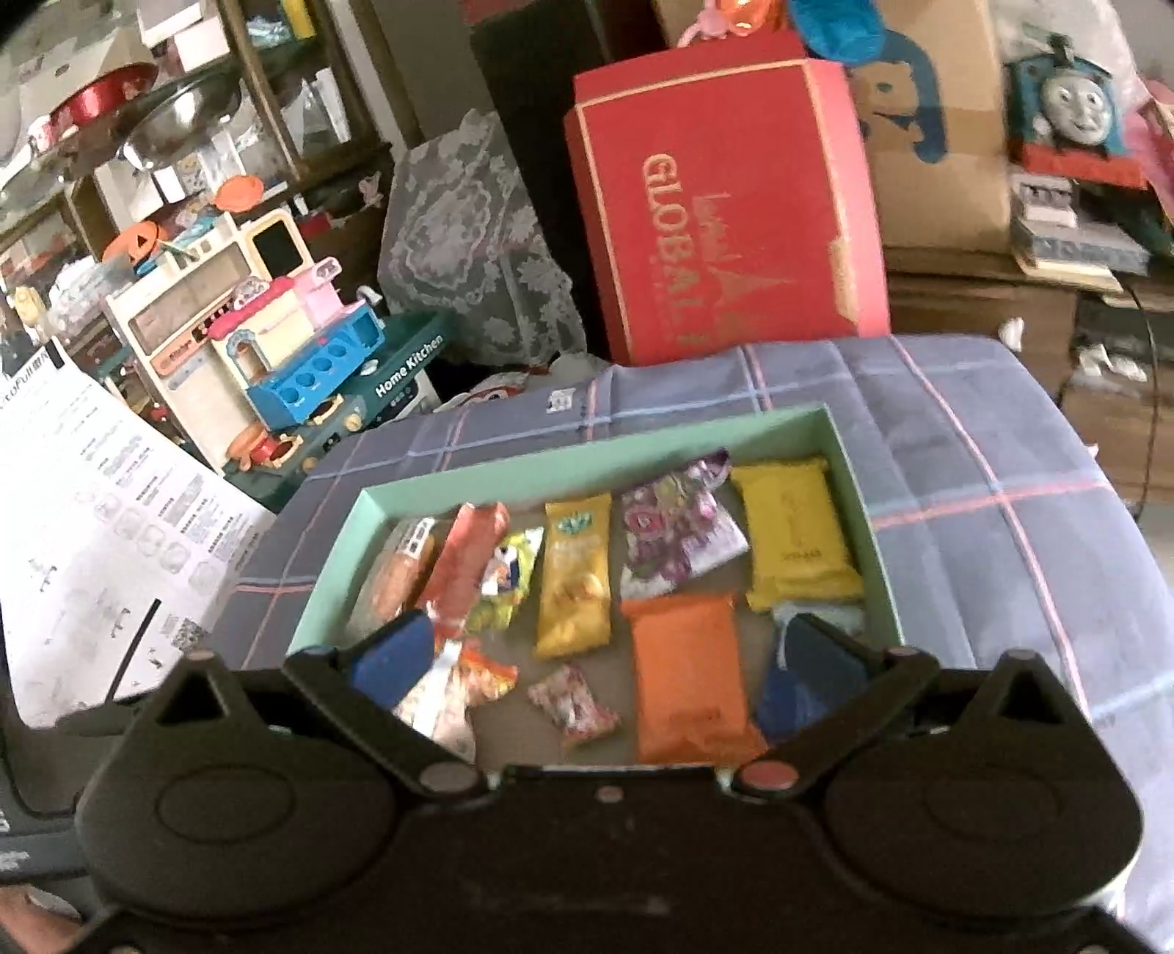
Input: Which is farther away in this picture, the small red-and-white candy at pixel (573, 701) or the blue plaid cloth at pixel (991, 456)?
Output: blue plaid cloth
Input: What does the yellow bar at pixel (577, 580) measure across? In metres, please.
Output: 0.047
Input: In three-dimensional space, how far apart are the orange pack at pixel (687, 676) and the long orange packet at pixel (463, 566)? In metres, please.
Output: 0.196
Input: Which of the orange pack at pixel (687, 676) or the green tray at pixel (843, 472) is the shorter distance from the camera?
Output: orange pack
